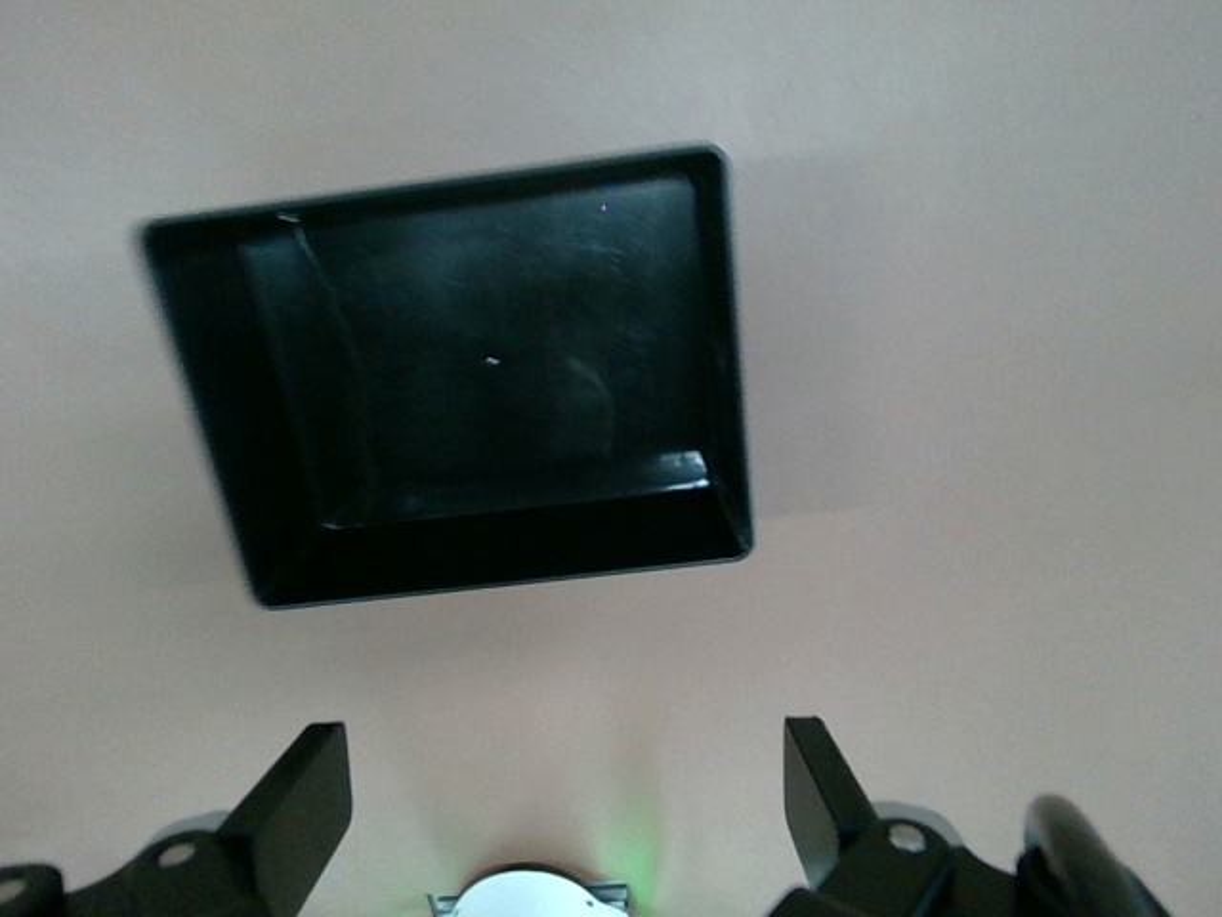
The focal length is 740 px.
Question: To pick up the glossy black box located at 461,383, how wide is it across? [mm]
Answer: 332 mm

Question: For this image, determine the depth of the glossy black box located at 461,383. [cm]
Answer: 52.1 cm

